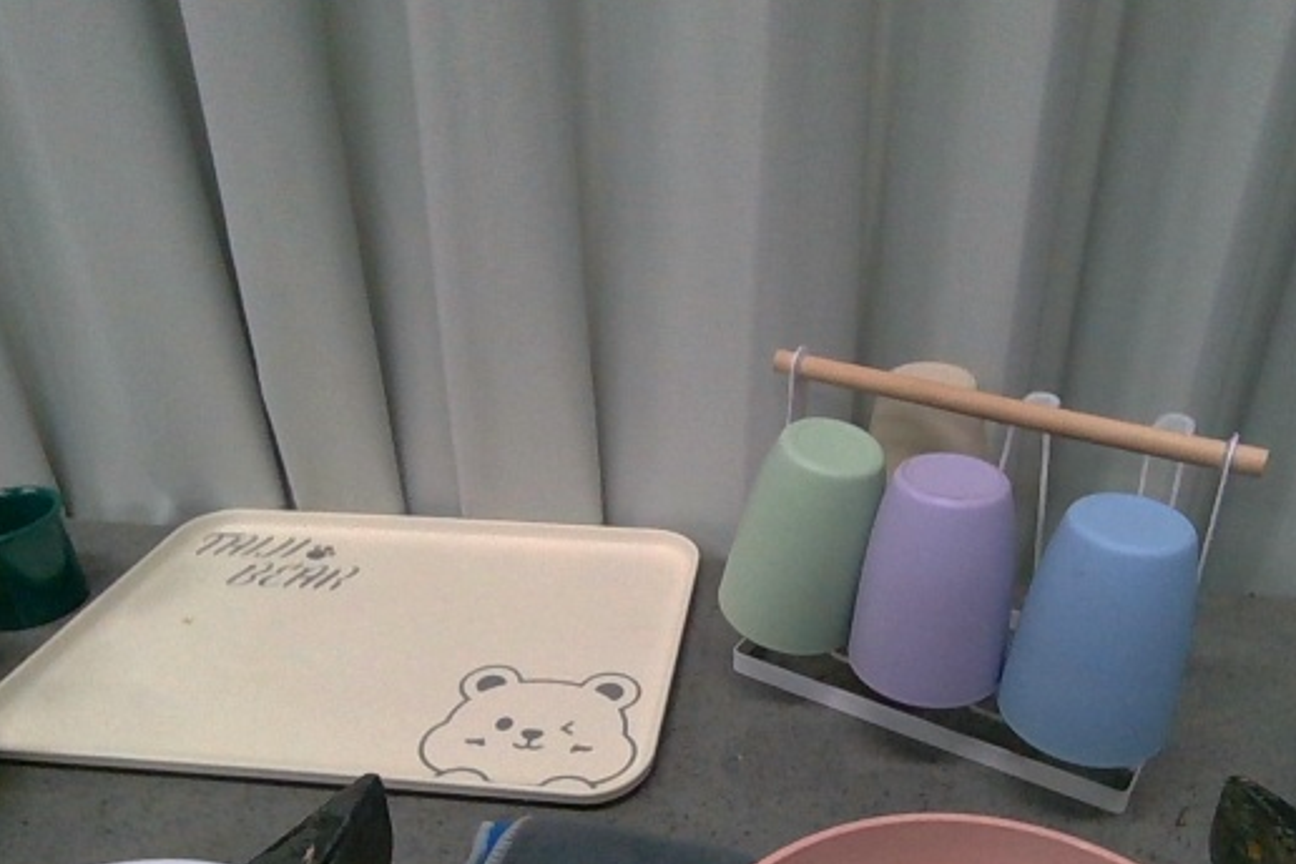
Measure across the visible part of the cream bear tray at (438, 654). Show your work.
Physical size ~ 38.7 cm
Edge pixels: (56, 634), (670, 670)
Size in the image = sqrt((670 - 56)**2 + (670 - 634)**2) = 615 px
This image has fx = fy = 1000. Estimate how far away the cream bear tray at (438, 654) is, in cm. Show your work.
Depth = focal length * physical size / size in the image = 1000 * 38.7 / 615 = 62.9 cm
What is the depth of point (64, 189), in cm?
61.8
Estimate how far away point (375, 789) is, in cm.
9.7
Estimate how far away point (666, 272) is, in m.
0.622
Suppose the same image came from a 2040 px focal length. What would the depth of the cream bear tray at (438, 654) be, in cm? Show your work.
Depth = focal length * physical size / size in the image = 2040 * 38.7 / 615 = 128.4 cm
